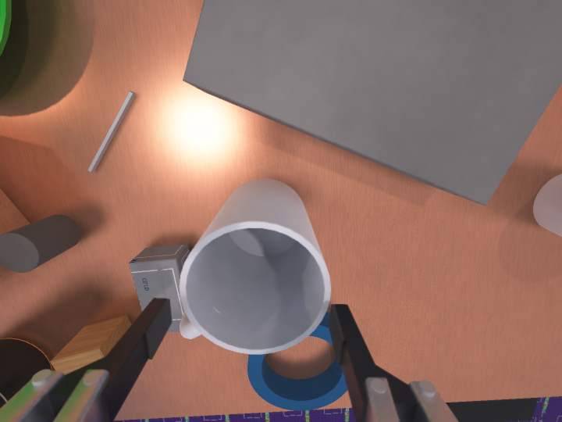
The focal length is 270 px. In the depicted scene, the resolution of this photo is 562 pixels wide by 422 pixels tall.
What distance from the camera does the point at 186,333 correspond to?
0.16 metres

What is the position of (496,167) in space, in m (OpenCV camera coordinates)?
(0.134, -0.027, 0.170)

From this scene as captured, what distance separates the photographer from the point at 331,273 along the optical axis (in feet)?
0.83

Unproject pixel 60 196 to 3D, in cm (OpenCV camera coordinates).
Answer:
(-18.4, -1.2, 22.9)

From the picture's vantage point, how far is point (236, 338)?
14.4 centimetres

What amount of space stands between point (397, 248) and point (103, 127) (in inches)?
10.45

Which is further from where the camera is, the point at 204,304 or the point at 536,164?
the point at 536,164

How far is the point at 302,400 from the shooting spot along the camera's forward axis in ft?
0.87

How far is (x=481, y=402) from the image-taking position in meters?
1.25

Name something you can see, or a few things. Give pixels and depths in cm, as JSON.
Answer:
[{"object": "box", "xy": [161, 277], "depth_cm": 21.8}, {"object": "cylinder", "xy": [37, 242], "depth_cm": 19.7}, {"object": "mug", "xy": [256, 273], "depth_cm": 21.2}]

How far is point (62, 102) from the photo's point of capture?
20.9cm

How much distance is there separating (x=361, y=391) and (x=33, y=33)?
0.962ft

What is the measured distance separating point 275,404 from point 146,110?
0.29 metres

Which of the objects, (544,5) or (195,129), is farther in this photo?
(195,129)

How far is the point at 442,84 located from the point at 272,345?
0.563ft

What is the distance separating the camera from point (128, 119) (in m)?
0.21

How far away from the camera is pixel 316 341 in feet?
0.90

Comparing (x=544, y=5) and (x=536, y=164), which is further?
(x=536, y=164)
